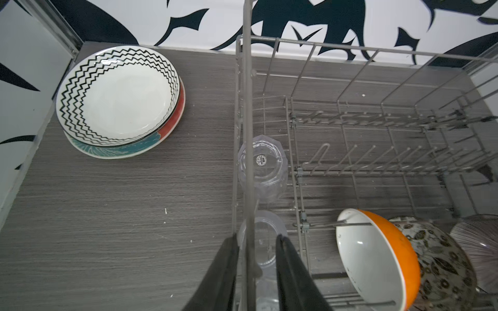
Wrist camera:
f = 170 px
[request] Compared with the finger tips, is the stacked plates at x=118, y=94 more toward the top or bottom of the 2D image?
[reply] Top
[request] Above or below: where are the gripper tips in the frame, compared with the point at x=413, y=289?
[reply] Above
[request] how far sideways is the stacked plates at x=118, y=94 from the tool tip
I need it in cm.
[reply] Left by 28.0 centimetres
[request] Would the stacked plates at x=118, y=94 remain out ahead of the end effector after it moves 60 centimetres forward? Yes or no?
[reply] No
